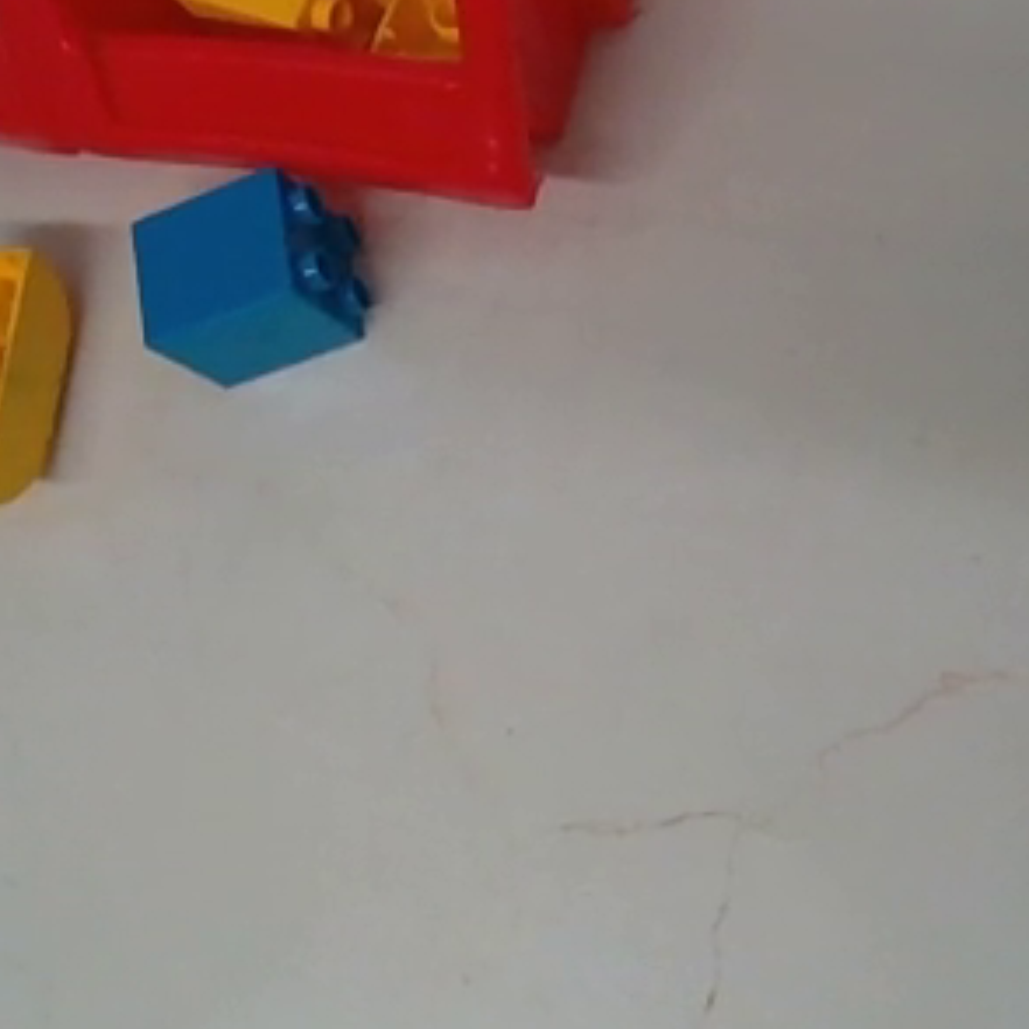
Input: Which side of the image, left or right, is nearer to the loose blue lego near column 246, row 278?
Output: left
Input: Is the loose blue lego near column 246, row 278 lost if only the left half of the frame is kept?
Output: no
